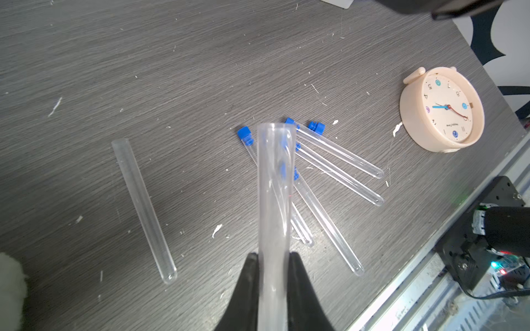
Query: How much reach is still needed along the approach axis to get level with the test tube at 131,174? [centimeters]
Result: 11.0 cm forward.
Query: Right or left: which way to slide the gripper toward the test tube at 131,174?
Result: I'd say left.
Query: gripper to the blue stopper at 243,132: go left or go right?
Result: That's left.
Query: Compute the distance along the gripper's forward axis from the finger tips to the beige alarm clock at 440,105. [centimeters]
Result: Approximately 23.0 cm.
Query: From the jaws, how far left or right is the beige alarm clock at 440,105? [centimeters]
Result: For the beige alarm clock at 440,105: 26.8 cm right.
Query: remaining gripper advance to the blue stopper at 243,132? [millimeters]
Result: I'd say 151 mm.
